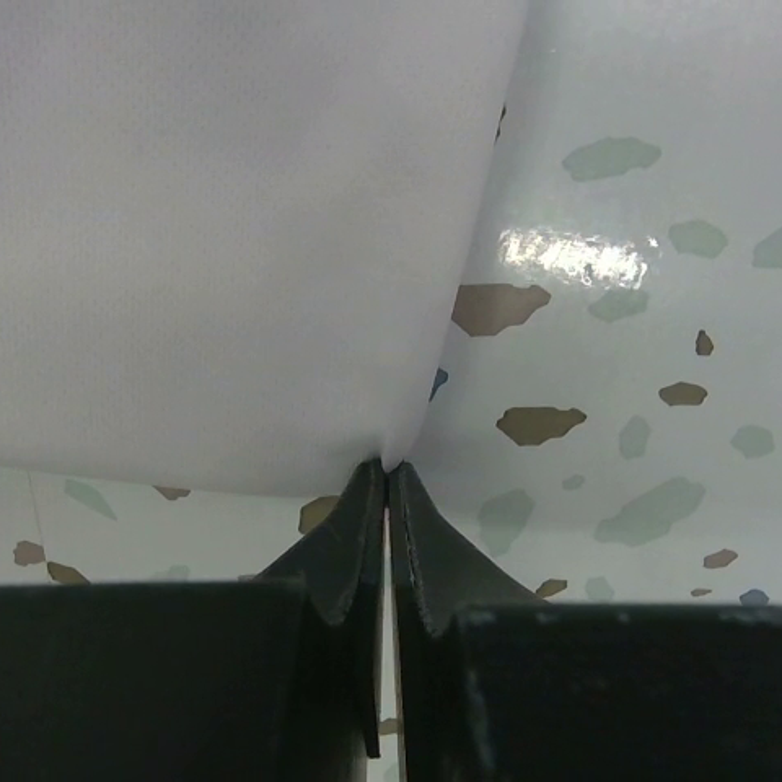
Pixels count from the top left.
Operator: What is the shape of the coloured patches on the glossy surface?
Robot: The patches are irregular and angular, resembling fragments of stone.
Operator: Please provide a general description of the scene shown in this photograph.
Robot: A dark two-fingered gripper extends from the bottom of the view, with its tips meeting at the corner of a plain, pale fabric. The fabric covers much of the upper left and lies over a glossy white surface patterned with irregular brown, green and blue patches. A bright reflection of light is visible on the surface to the right.
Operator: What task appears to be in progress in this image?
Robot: The gripper appears to be grasping or handling a pale piece of fabric by its corner.
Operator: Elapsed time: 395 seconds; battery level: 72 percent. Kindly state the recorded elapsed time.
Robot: 395 seconds
Operator: Operator check: the cloth at (x=168, y=246) left or right of TCP?
Robot: left
